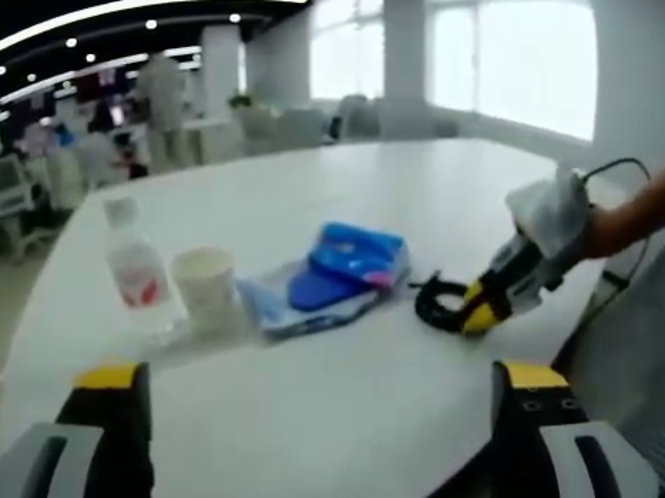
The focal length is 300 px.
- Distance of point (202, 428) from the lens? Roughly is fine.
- From where the picture was taken, point (202, 428) is about 0.22 meters away.
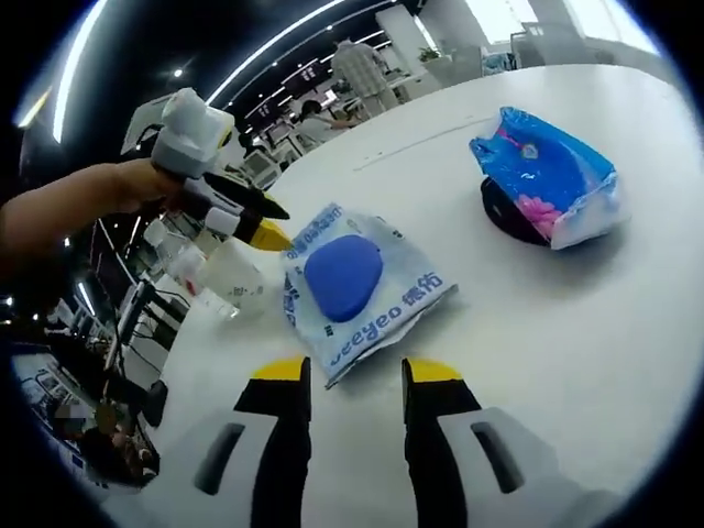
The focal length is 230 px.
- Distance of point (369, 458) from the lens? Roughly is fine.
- From where the picture was taken, point (369, 458) is about 0.13 meters away.
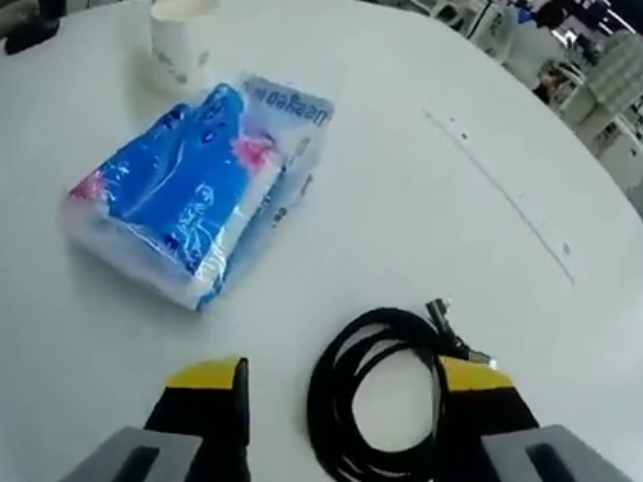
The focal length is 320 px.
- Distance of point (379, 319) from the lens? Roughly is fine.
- From where the picture was taken, point (379, 319) is about 0.19 meters away.
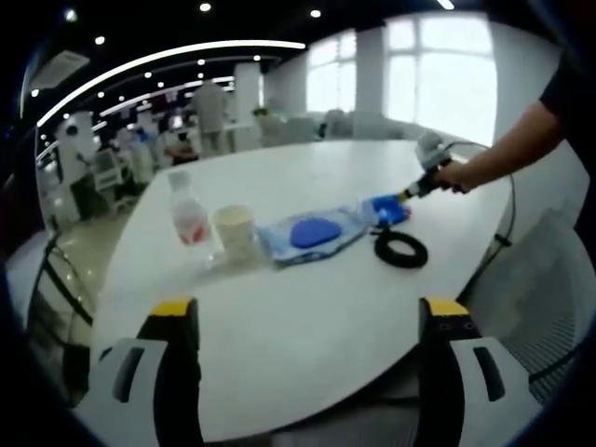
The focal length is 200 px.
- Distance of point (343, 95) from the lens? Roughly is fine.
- From where the picture was taken, point (343, 95) is about 3.22 meters away.
